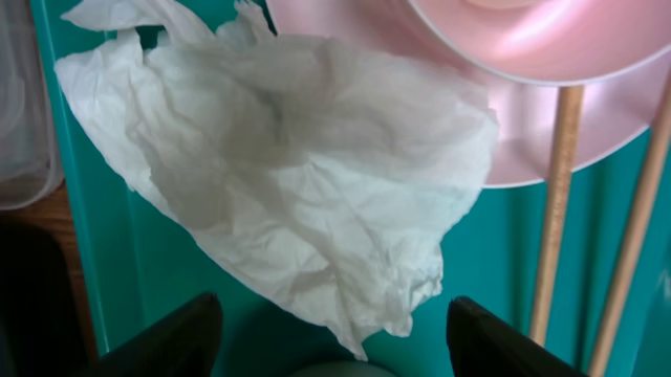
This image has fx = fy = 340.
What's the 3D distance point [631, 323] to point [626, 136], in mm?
Roughly 121 millimetres.
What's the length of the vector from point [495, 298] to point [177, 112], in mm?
Best guess: 177 millimetres.
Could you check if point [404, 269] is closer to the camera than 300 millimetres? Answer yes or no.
yes
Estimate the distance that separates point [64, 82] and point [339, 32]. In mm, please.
It's about 101 millimetres.
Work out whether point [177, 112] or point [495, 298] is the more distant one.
The more distant is point [495, 298].
